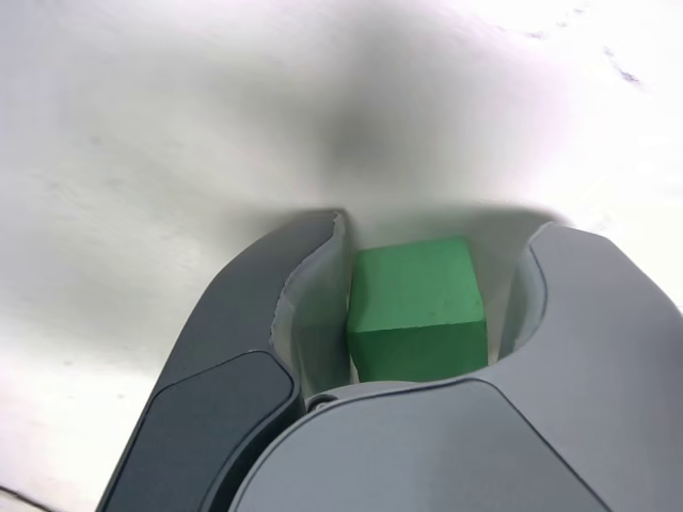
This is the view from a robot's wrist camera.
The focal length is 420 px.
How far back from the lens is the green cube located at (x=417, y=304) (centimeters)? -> About 11.7 cm from the camera.
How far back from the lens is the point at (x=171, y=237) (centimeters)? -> About 15.5 cm from the camera.
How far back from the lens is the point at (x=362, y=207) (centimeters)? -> About 13.9 cm from the camera.
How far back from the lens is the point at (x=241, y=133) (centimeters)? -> About 12.8 cm from the camera.
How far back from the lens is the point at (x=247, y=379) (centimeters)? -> About 7.2 cm from the camera.
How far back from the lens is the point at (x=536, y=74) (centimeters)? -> About 11.0 cm from the camera.
